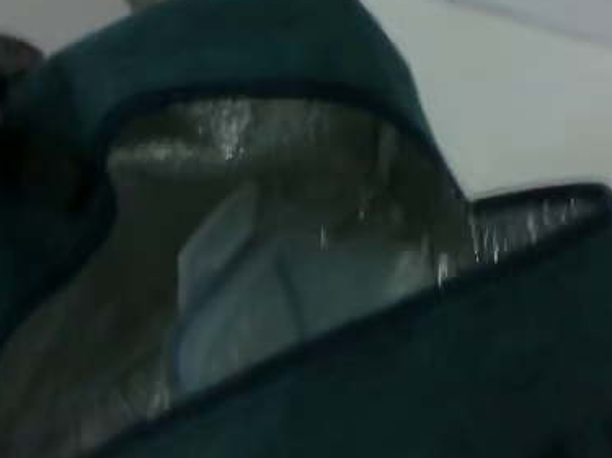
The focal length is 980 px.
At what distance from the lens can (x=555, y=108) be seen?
22.93 inches

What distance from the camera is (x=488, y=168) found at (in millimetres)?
561

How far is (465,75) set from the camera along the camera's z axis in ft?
2.13

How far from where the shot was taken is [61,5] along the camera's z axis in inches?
56.36

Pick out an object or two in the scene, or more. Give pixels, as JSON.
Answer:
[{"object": "lunch box", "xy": [257, 295]}]

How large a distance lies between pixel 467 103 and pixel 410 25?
0.13 metres

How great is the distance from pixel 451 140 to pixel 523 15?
4.76 inches

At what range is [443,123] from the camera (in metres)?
0.61

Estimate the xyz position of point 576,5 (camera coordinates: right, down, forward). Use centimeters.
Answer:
(16.2, -13.4, 60.2)

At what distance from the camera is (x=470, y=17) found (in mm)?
702

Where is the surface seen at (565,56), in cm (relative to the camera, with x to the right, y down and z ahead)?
(16.1, -10.7, 62.0)

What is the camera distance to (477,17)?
69.9 cm

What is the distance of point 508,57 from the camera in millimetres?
644
